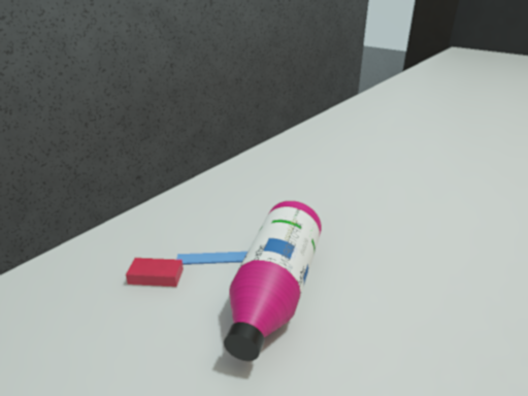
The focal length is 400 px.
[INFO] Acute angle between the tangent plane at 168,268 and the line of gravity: 90 degrees
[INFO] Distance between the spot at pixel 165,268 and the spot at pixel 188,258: 39 mm
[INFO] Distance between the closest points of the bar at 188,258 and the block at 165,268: 7 mm
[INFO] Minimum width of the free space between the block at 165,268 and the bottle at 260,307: 68 mm
